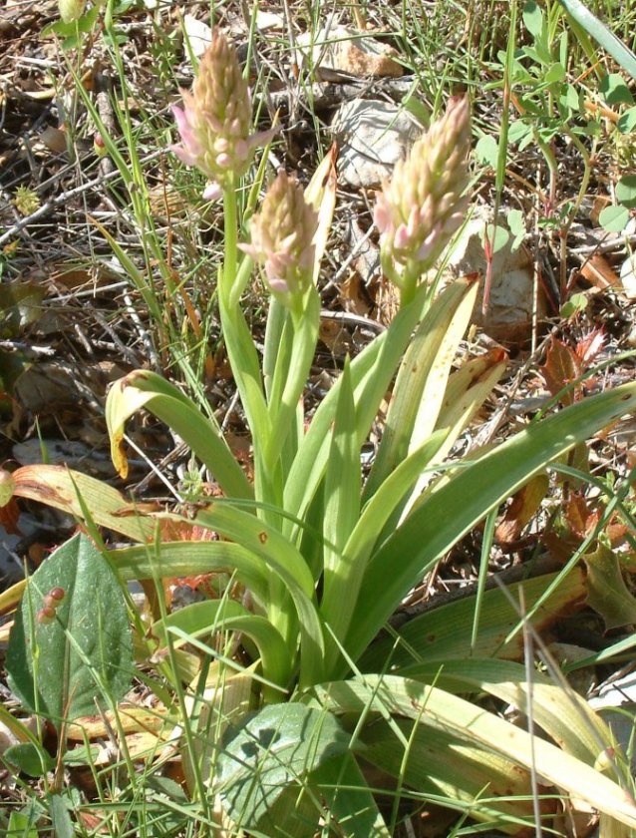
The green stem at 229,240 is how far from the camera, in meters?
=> 0.379 meters.
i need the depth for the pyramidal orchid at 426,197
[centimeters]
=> Depth: 34.3 centimeters.
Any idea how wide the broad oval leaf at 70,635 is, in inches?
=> Around 1.4 inches across.
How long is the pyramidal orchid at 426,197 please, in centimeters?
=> close to 5.0 centimeters
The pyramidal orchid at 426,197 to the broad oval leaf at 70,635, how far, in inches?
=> About 6.1 inches, straight-line.
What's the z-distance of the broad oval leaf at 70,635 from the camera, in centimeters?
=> About 37.5 centimeters from the camera.
